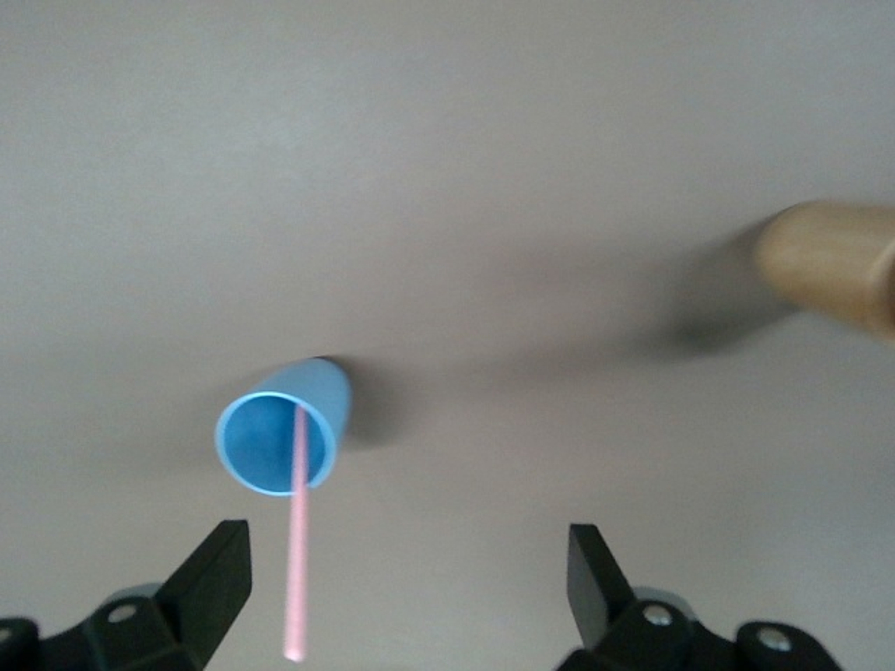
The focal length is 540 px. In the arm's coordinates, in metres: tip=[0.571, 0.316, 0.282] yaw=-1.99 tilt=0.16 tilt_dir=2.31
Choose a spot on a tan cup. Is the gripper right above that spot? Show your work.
Tan cup: at (825, 255)
Spot straight below the gripper: (457, 319)
Offset right in the image ≈ 0.239 m
Offset up in the image ≈ 0.059 m
Image right, in the arm's axes = (cos(yaw), sin(yaw)) = (cos(-1.99), sin(-1.99)) = (-0.407, -0.913)
Image up, in the arm's axes = (-sin(yaw), cos(yaw)) = (0.913, -0.407)
Move = offset right × image right + offset up × image up = 0.239 × (-0.407, -0.913) + 0.059 × (0.913, -0.407) = (-0.043, -0.242) m
Goal = tip + move = (0.571, 0.316) + (-0.043, -0.242) = (0.528, 0.074) m
Length of the move = √((-0.043)² + (-0.242)²) = 0.246 m
Lined up (within 0.02 m)? 0.246 ≥ 0.02, so no
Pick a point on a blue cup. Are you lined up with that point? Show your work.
Blue cup: at (256, 427)
Spot straight below the gripper: (457, 319)
Offset right in the image ≈ -0.151 m
Offset up in the image ≈ -0.073 m
Image right, in the arm's axes = (cos(yaw), sin(yaw)) = (cos(-1.99), sin(-1.99)) = (-0.407, -0.913)
Image up, in the arm's axes = (-sin(yaw), cos(yaw)) = (0.913, -0.407)
Move = offset right × image right + offset up × image up = -0.151 × (-0.407, -0.913) + (-0.073) × (0.913, -0.407) = (-0.005, 0.168) m
Goal = tip + move = (0.571, 0.316) + (-0.005, 0.168) = (0.566, 0.484) m
Length of the move = √((-0.005)² + 0.168²) = 0.168 m
Lined up (within 0.02 m)? 0.168 ≥ 0.02, so no
